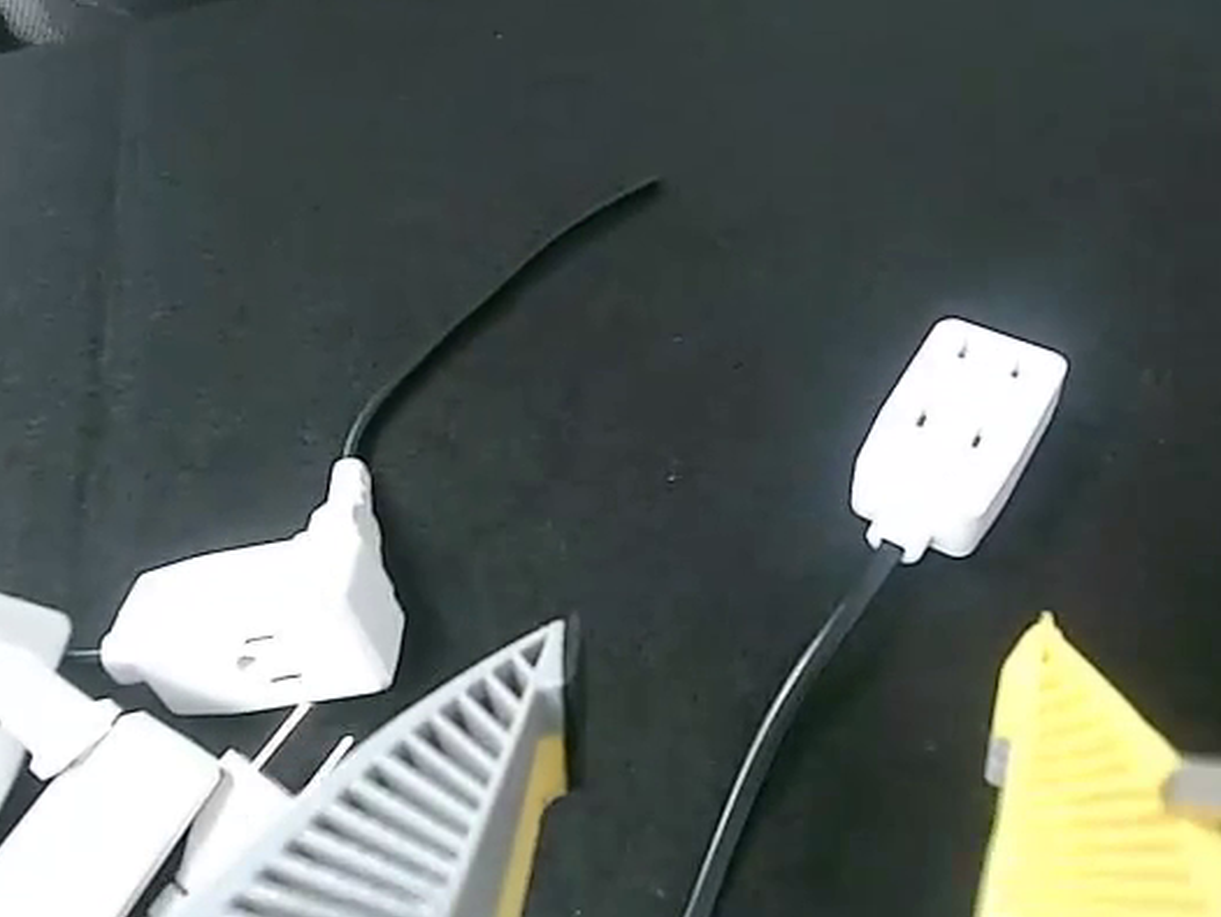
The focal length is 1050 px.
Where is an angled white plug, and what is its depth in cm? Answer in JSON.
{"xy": [263, 618], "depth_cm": 21.3}
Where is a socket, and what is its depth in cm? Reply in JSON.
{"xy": [959, 435], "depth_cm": 23.3}
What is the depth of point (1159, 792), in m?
0.09
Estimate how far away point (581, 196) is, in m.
0.33
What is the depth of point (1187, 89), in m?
0.34
